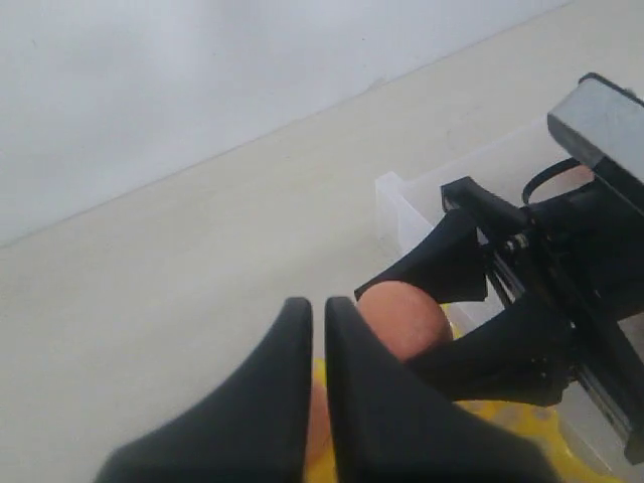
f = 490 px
Of the surface at (613, 221) and the surface at (483, 42), which sits deeper in the scene? Use a full sentence.
Of the two, the surface at (613, 221) and the surface at (483, 42), the farther is the surface at (483, 42).
Work out how far the surface at (559, 328) is from the camera's viewpoint. In mm, please. Use a full sentence.
In this image, the depth of the surface at (559, 328) is roughly 175 millimeters.
The surface at (269, 272) is less than 1000 millimeters from camera, true? (yes/no)
yes
What's the distance from my viewpoint to the surface at (491, 140) in mm? Use a full sentence.
From the look of it, the surface at (491, 140) is 501 millimeters from the camera.
